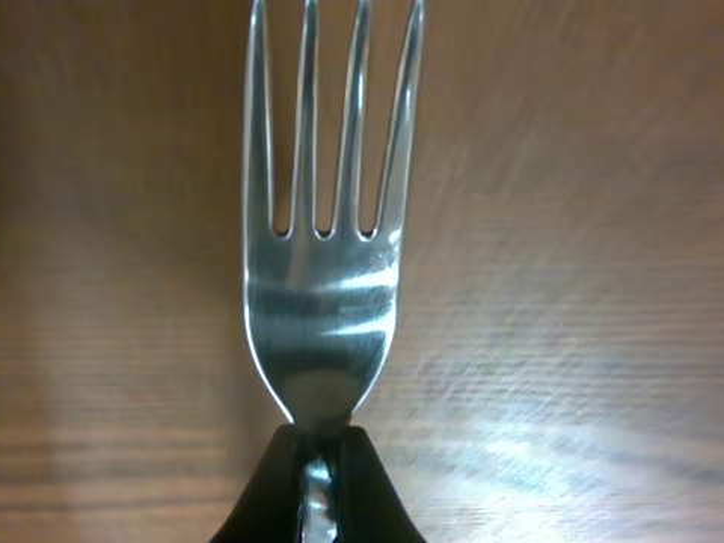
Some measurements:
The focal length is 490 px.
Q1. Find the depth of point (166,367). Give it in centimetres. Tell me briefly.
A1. 12.3 centimetres or so.

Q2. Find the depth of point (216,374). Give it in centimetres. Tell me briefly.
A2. 12.5 centimetres or so.

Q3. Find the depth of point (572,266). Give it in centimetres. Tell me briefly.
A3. 12.4 centimetres or so.

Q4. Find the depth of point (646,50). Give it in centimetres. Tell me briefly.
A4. 11.2 centimetres or so.

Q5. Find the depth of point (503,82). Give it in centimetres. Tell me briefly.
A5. 11.1 centimetres or so.

